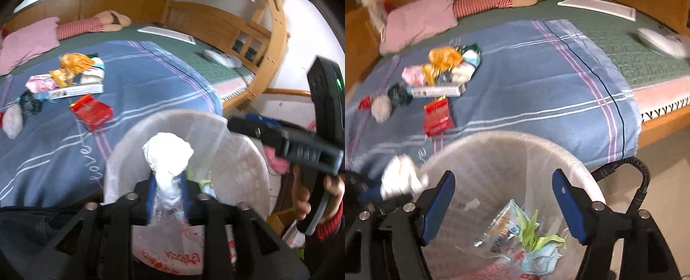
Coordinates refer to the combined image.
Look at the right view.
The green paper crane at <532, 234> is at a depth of 29.5 centimetres.
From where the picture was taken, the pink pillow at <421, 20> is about 72.8 centimetres away.
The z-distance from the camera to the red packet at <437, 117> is 30.1 centimetres.
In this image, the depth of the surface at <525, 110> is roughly 31.9 centimetres.
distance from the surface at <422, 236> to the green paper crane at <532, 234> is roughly 28.1 centimetres
